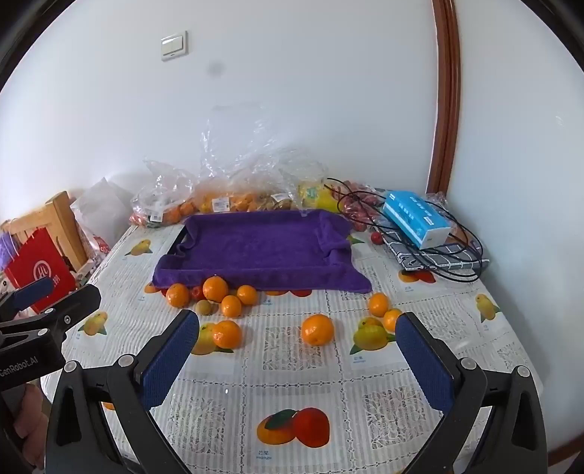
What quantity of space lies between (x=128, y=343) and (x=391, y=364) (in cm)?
40.1

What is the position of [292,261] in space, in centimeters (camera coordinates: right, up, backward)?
(0.1, -4.7, -43.8)

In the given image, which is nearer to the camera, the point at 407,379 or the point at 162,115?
the point at 407,379

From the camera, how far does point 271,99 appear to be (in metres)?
0.558

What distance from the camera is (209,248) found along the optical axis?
47.9cm

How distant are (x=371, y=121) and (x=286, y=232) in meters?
0.415

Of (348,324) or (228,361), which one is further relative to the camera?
(348,324)

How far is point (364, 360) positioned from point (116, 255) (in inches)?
23.79

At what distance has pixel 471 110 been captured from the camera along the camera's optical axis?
0.422 m

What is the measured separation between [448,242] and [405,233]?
0.394ft

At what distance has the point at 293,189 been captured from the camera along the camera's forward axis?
520 millimetres

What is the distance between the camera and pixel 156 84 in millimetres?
498

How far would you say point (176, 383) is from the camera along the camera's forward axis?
9.28 inches

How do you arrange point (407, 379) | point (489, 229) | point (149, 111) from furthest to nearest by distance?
1. point (149, 111)
2. point (489, 229)
3. point (407, 379)

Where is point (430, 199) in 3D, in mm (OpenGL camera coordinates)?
(414, 117, -601)

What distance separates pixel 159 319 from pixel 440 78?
0.926 meters

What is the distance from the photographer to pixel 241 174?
0.528 meters

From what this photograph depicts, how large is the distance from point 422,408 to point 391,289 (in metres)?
0.215

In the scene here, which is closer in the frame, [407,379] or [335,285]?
[407,379]

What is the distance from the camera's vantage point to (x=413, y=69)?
1.564 feet

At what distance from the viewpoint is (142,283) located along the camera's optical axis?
1.306 ft

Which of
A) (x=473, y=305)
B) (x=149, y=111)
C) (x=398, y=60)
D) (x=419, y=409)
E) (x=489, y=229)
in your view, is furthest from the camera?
(x=149, y=111)

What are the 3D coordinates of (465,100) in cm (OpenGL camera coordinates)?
(49.4, 40.3, -43.4)
